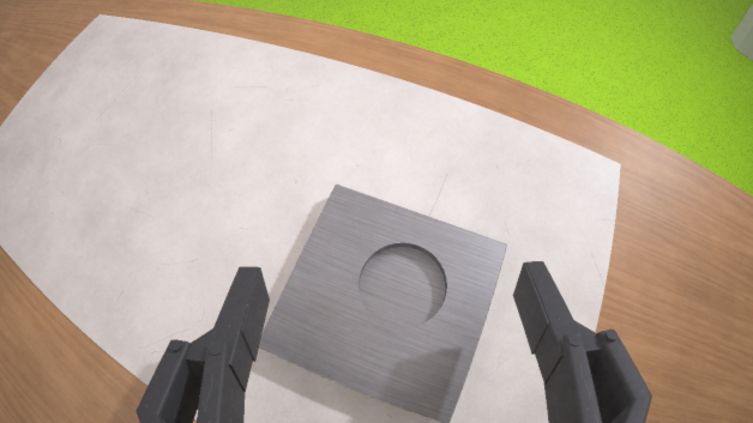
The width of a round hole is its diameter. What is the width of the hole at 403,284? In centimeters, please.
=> Around 4 centimeters
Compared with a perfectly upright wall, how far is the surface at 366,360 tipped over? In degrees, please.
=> Around 90°
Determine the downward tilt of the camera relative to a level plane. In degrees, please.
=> Around 64°
